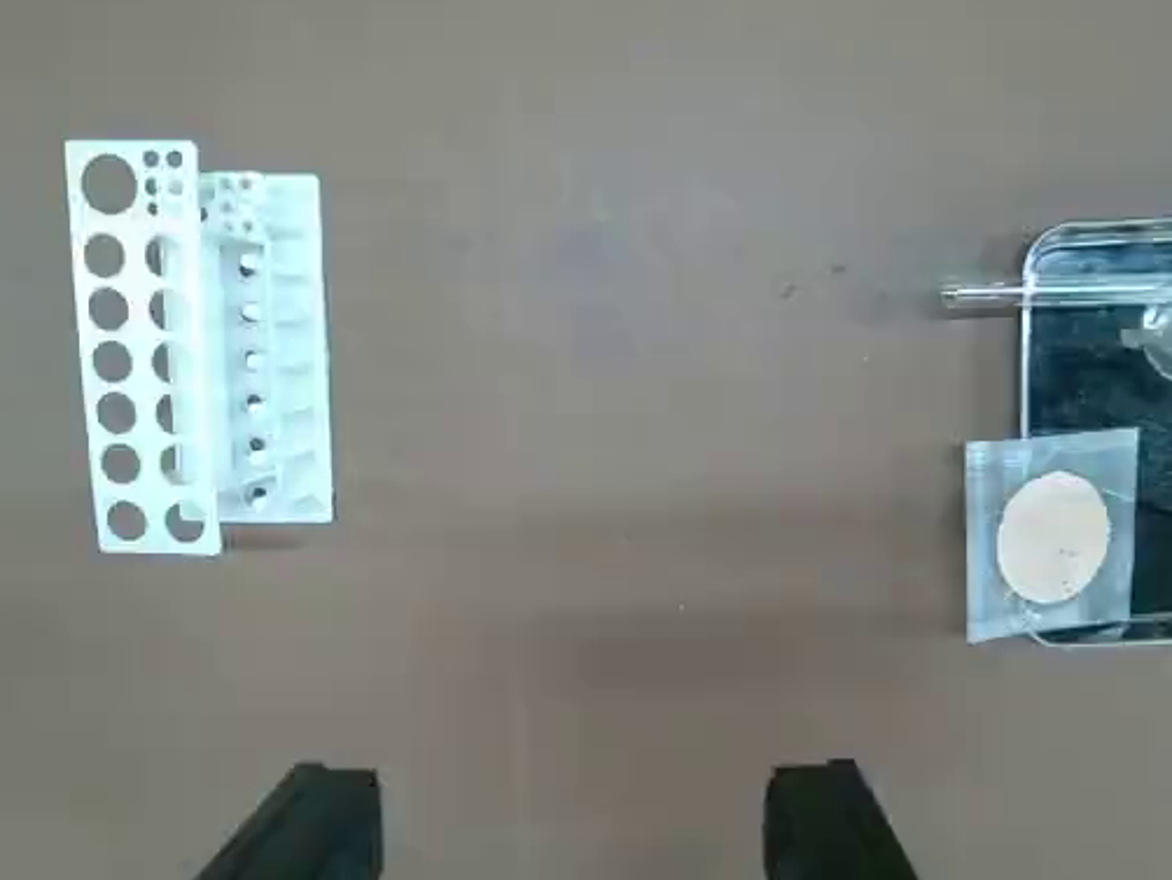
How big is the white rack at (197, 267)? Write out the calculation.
Real size ~ 22.0 cm
Opposite edges: (190, 142), (211, 555)
Apparent size = sqrt((211 - 190)**2 + (555 - 142)**2) = 414 px
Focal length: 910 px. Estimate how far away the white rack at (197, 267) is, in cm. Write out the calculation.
Distance = focal length * real size / apparent size = 910 * 22.0 / 414 = 48.4 cm
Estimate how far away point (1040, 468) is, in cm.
55.3
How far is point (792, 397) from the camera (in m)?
0.571
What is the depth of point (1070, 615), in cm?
57.4
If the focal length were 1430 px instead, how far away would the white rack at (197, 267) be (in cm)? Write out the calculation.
Distance = focal length * real size / apparent size = 1430 * 22.0 / 414 = 76.0 cm
